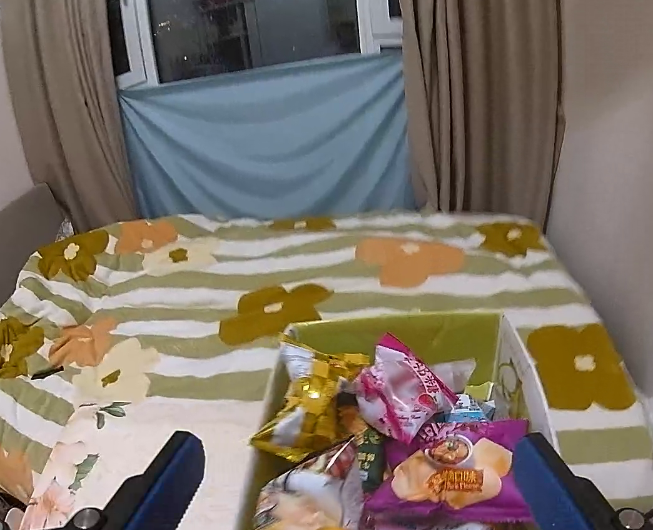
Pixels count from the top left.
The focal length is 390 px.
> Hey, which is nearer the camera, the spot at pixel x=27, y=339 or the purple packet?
The purple packet
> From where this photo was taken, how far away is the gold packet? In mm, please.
292 mm
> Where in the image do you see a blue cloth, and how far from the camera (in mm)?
x=266, y=147, 1553 mm
